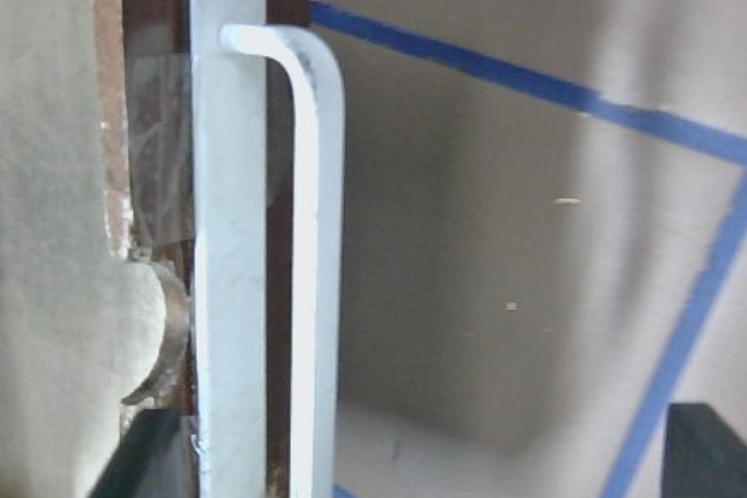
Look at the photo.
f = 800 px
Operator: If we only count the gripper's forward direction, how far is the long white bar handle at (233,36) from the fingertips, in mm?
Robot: approx. 45 millimeters
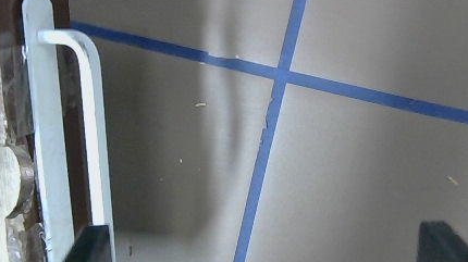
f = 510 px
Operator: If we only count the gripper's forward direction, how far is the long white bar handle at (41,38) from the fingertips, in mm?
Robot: approx. 117 millimeters
